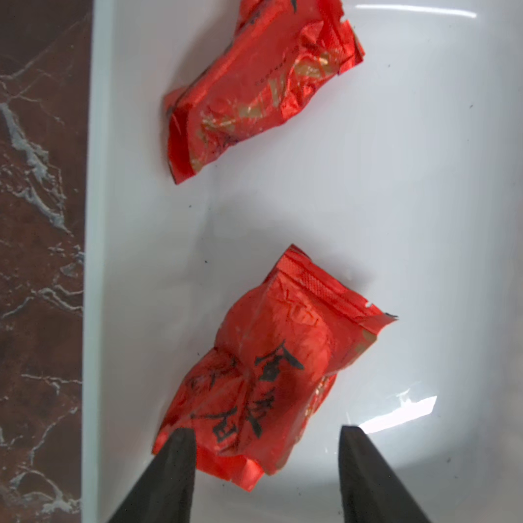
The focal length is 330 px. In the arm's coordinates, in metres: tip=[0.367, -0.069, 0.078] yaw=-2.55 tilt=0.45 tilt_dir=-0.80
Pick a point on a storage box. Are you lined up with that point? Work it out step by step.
Storage box: pixel (509, 205)
Where the gripper would land: (270, 408)
Gap right in the image ≈ 0.098 m
Gap up in the image ≈ 0.068 m
Image right, in the arm's axes = (cos(yaw), sin(yaw)) = (cos(-2.55), sin(-2.55)) = (-0.830, -0.558)
Image up, in the arm's axes = (-sin(yaw), cos(yaw)) = (0.558, -0.830)
Move = gap right × image right + gap up × image up = 0.098 × (-0.830, -0.558) + 0.068 × (0.558, -0.830) = (-0.043, -0.111) m
Goal = tip + move = (0.367, -0.069) + (-0.043, -0.111) = (0.324, -0.180) m
Length of the move = √((-0.043)² + (-0.111)²) = 0.119 m
Lined up (within 0.02 m)? 0.119 ≥ 0.02, so no
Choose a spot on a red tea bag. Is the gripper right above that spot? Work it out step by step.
Red tea bag: pixel (269, 363)
Where the gripper would land: (270, 408)
Gap right in the image ≈ -0.001 m
Gap up in the image ≈ 0.015 m
Image right, in the arm's axes = (cos(yaw), sin(yaw)) = (cos(-2.55), sin(-2.55)) = (-0.830, -0.558)
Image up, in the arm's axes = (-sin(yaw), cos(yaw)) = (0.558, -0.830)
Move = gap right × image right + gap up × image up = -0.001 × (-0.830, -0.558) + 0.015 × (0.558, -0.830) = (0.009, -0.012) m
Goal = tip + move = (0.367, -0.069) + (0.009, -0.012) = (0.376, -0.081) m
Length of the move = √(0.009² + (-0.012)²) = 0.015 m
Lined up (within 0.02 m)? 0.015 < 0.02, so yes
